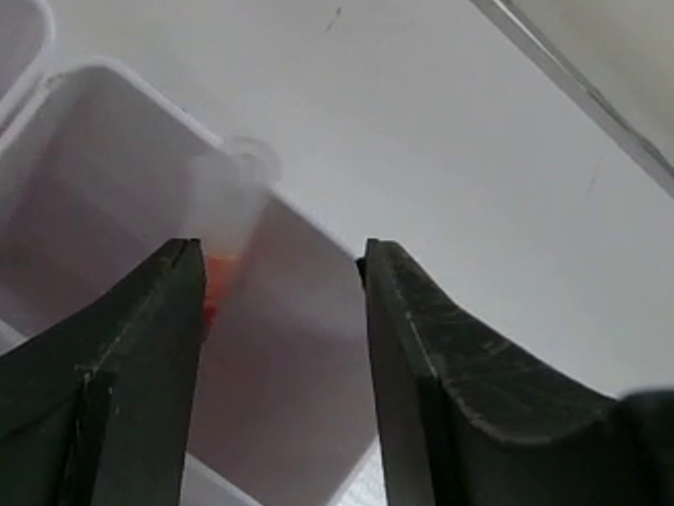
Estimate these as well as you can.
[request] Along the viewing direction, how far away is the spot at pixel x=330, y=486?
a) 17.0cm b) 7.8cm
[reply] a
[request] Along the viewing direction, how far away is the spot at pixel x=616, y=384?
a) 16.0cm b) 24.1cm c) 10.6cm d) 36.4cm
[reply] d
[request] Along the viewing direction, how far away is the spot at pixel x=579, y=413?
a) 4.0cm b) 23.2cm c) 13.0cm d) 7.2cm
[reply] d
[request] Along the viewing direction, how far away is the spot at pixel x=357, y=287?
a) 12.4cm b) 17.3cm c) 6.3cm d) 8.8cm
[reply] b
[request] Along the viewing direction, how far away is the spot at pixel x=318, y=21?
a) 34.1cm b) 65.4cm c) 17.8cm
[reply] a
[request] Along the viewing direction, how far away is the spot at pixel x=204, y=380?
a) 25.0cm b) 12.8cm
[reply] a
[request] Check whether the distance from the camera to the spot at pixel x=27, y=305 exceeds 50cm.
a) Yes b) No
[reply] b
